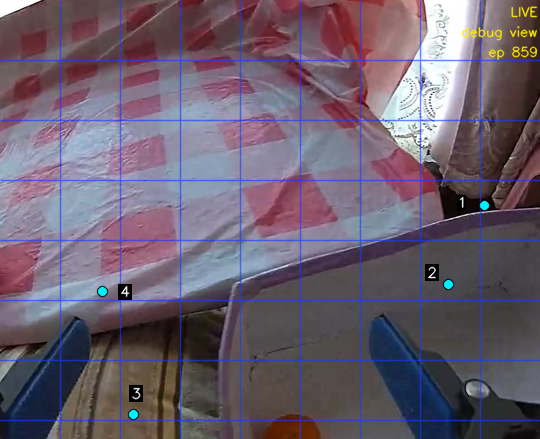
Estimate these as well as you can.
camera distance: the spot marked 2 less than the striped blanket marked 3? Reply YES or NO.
NO
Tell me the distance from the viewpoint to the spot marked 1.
111 cm
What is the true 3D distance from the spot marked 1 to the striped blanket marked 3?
131 cm
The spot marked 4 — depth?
20 cm
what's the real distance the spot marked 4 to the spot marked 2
29 cm
